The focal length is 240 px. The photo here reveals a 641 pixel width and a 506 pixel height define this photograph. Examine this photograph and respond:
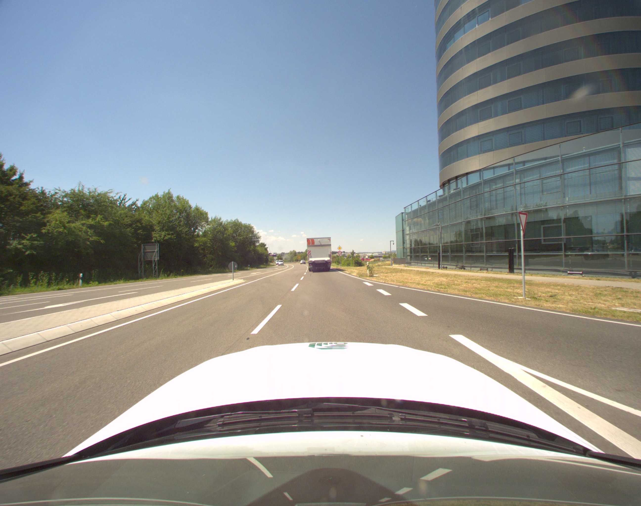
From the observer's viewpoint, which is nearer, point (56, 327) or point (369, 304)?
point (56, 327)

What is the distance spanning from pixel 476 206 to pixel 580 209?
7130 millimetres

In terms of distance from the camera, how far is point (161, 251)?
109ft

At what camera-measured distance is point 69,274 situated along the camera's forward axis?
2034 centimetres

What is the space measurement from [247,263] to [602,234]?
2465 inches

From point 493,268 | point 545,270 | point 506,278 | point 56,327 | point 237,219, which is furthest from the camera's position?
point 237,219

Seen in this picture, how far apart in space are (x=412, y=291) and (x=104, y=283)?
25.2 m

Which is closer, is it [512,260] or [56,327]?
[56,327]

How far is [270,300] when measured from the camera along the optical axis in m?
8.40

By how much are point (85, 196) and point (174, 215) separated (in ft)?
33.0

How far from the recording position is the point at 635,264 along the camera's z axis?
48.4 feet

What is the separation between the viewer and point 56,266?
22514 millimetres

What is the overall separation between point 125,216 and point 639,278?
45282 millimetres

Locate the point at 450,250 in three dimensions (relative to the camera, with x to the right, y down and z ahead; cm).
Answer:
(1371, -12, 2625)

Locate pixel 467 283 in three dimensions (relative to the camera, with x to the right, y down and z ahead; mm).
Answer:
(6870, 1538, 11582)

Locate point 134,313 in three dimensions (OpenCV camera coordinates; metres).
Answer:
(-5.29, 1.71, 6.65)

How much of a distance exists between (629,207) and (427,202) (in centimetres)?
1785

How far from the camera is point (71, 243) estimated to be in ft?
72.0

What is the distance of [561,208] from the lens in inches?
670

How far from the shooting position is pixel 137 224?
29677 mm

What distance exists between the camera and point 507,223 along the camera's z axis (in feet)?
65.1

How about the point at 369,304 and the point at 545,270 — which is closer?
the point at 369,304

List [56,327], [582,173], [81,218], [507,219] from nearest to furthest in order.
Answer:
[56,327], [582,173], [507,219], [81,218]
